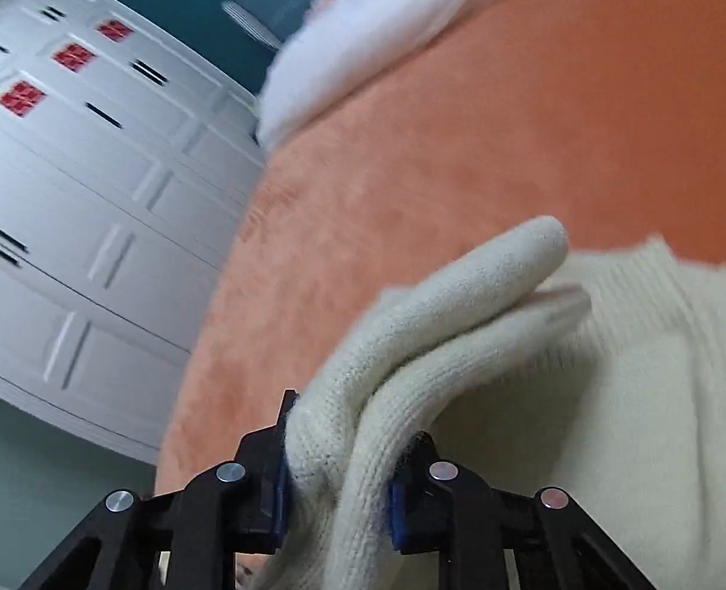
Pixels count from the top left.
> What distance is pixel x=550, y=440 from the camera at? Answer in meters. Return JSON.
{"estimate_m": 0.204}
> Measured from the camera, is pixel x=651, y=353 farther than pixel x=458, y=319? Return JSON.
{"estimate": true}
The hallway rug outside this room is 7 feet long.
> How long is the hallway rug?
7 feet
> What's the difference between how far the point at x=393, y=24 is and how far the orange blanket at x=542, y=119 is from the camera? Answer in meters. Return JSON.
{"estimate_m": 0.379}
> Measure the point at x=393, y=24 to the orange blanket at x=542, y=119, straight line. Answer in meters. Return JSON.
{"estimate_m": 0.615}
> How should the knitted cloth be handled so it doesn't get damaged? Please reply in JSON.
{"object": "cream knitted cloth", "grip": "pinch a thick fold gently", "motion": "lift slowly and smoothly", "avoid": "pulling hard or snagging the knit"}
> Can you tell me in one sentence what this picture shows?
A black two-fingered gripper is pinching a fold of cream knitted fabric above a fuzzy orange surface.
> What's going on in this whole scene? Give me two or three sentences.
A black gripper holds a bunched fold of cream knit cloth, with more of the same cloth lying on a soft orange covering. Something white and puffy rests at the far edge of the covering. To the left, tilted in the view, are white paneled doors or drawers with red patterned squares and dark slots, next to a teal-green area.
